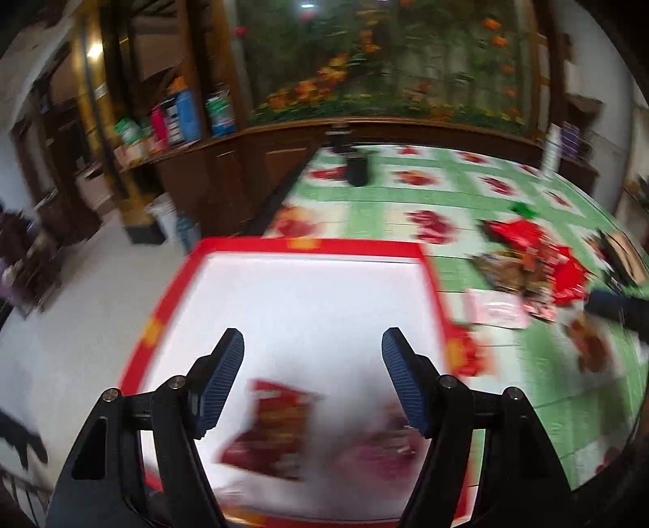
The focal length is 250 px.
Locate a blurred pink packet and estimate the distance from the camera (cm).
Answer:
[385, 447], 13.0 cm

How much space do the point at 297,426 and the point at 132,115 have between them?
2.241m

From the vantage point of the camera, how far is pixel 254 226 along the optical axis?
365mm

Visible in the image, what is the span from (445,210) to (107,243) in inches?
121.03

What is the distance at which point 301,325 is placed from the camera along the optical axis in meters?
0.219

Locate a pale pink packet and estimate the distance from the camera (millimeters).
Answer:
(495, 311), 204 millimeters

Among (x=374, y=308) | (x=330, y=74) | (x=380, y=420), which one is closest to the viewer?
(x=380, y=420)

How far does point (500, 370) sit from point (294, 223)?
0.320 metres

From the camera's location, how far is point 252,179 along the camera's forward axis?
4.803 ft

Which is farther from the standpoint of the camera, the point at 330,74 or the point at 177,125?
the point at 177,125

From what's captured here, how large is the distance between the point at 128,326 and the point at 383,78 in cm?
205.4

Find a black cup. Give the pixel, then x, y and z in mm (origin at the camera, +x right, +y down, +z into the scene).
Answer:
(357, 171), at (83, -172, 428)

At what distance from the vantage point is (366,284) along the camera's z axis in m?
0.250

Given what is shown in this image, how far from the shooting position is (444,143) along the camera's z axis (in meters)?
1.108

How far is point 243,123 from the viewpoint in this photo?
1263mm

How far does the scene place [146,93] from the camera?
132.5 cm

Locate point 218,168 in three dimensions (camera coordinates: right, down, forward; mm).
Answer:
(-548, -573, 1322)

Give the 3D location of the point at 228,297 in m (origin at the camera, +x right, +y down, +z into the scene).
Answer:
(-0.087, 0.033, 0.248)

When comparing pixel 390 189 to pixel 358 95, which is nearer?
pixel 390 189

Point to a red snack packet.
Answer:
(280,431)

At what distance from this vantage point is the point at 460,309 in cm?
21.8
